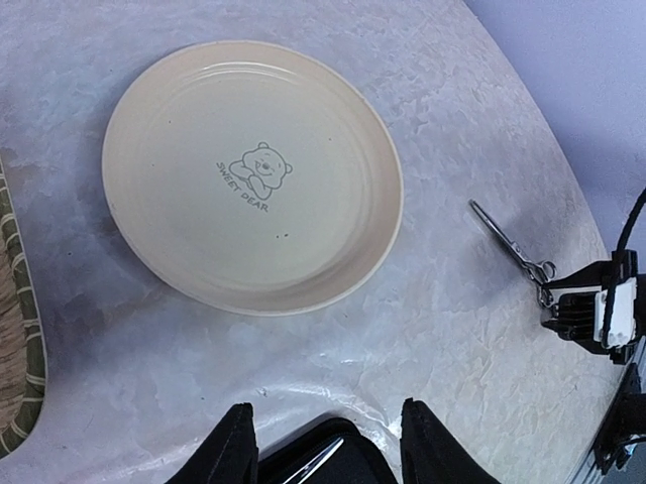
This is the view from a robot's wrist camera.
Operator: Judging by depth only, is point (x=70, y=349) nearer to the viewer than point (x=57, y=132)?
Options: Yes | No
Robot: Yes
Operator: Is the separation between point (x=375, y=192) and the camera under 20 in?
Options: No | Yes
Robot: Yes
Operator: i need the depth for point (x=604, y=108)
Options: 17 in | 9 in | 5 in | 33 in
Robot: 17 in
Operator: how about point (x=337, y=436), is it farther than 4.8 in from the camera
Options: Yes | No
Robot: Yes
